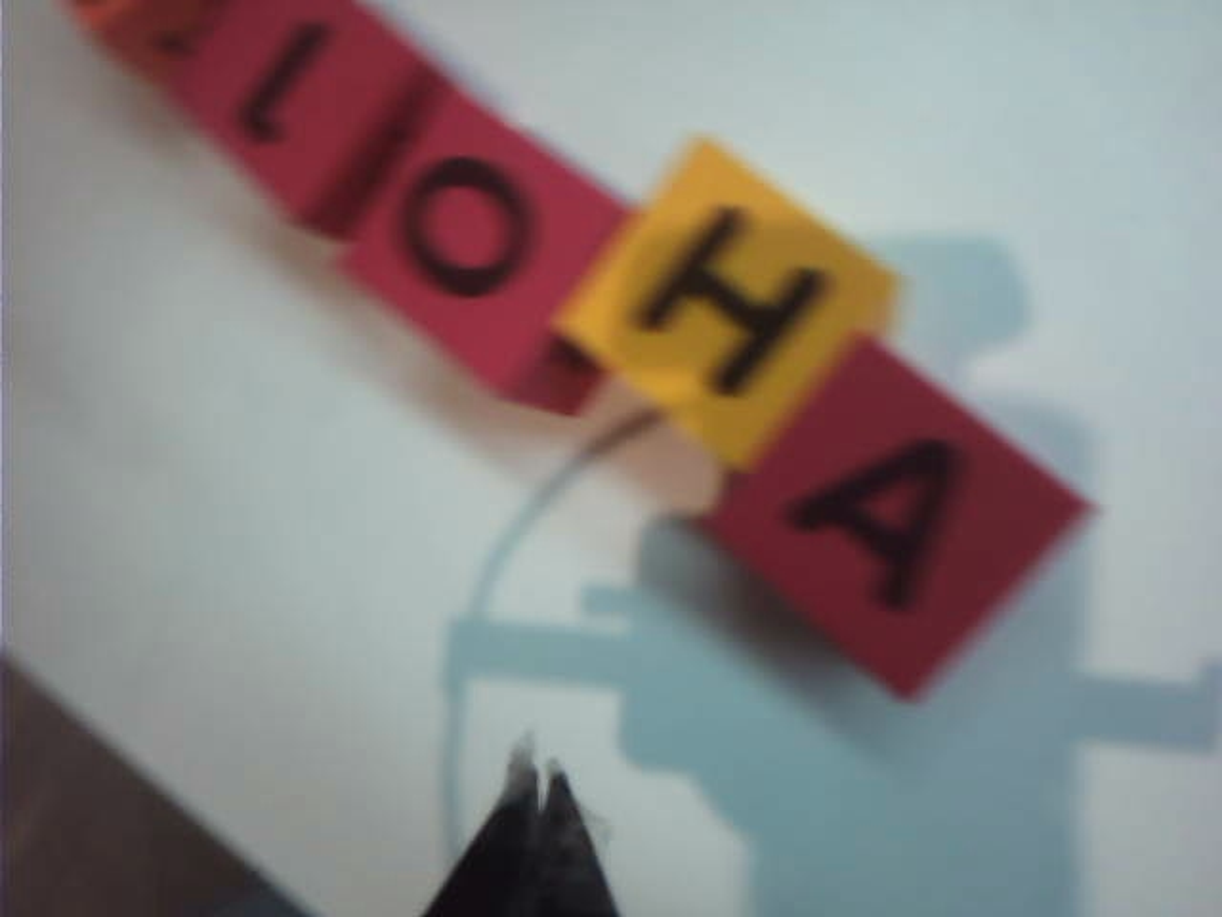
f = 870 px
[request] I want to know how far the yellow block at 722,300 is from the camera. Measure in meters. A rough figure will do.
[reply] 0.17
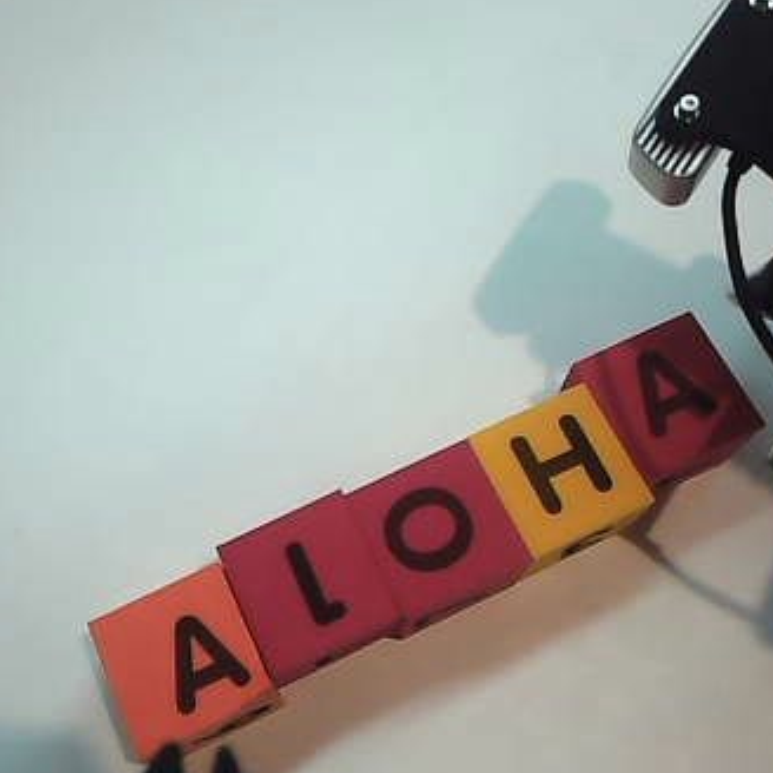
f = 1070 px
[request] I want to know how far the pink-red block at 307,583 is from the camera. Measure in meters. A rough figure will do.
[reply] 0.38
